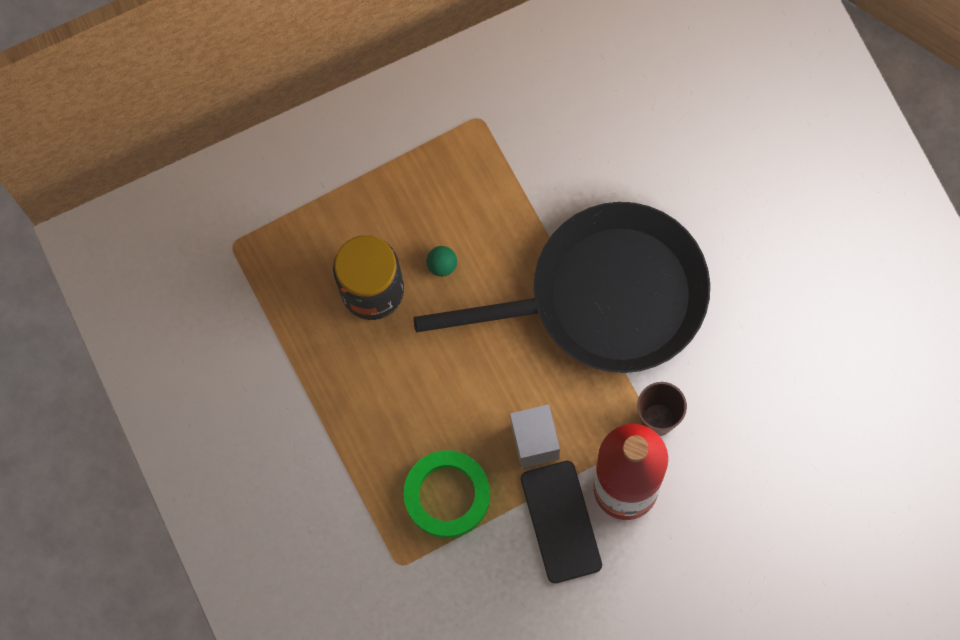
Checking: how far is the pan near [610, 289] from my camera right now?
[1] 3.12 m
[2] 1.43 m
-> [1] 3.12 m
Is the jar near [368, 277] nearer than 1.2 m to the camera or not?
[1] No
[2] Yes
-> [1] No
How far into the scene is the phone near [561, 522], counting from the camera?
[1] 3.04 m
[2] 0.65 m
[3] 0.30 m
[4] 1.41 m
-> [1] 3.04 m
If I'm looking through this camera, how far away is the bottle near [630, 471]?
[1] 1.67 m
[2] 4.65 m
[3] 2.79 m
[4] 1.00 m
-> [3] 2.79 m
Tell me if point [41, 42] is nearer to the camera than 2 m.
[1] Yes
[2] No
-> [2] No
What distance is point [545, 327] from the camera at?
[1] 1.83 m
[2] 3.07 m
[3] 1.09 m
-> [2] 3.07 m
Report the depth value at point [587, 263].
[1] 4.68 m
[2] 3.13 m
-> [2] 3.13 m
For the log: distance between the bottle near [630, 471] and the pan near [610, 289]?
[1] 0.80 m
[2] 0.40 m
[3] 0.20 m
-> [2] 0.40 m
